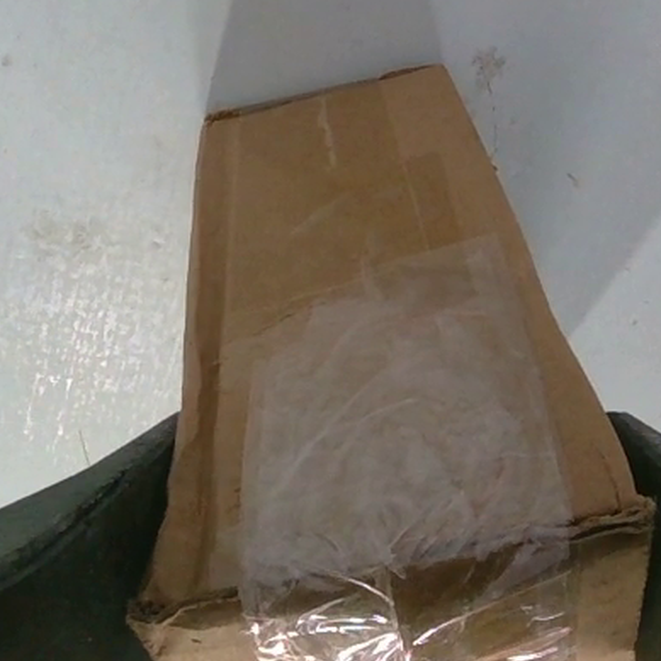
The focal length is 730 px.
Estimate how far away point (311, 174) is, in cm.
18.0
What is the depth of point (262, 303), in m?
0.144
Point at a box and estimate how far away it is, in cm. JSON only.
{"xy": [393, 593], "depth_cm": 10.0}
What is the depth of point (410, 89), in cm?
21.3
